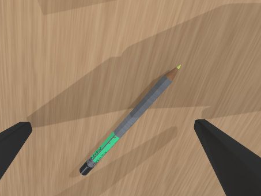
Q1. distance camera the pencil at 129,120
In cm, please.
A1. 11.1

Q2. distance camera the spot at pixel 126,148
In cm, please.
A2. 13.0

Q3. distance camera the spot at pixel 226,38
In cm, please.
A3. 10.0

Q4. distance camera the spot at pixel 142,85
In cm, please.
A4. 10.9

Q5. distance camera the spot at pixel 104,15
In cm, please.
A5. 9.1

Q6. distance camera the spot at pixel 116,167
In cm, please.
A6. 13.7

